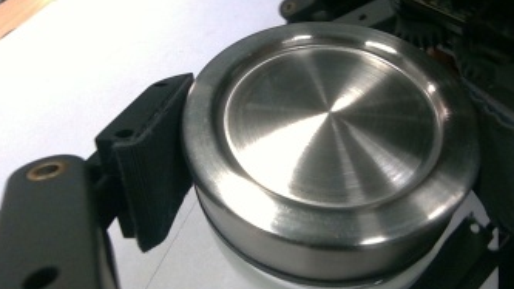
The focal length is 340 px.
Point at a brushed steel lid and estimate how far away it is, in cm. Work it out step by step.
Location: (331, 144)
Edge pixels: (192, 164), (473, 138)
Apparent size = √((473 - 192)² + (164 - 138)²) = 282 px
Real size ≈ 6.8 cm
Distance = focal length × real size / apparent size = 340 × 6.8 / 282 = 8.2 cm
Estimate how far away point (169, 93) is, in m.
0.090
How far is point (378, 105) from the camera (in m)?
0.088
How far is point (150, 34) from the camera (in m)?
0.354
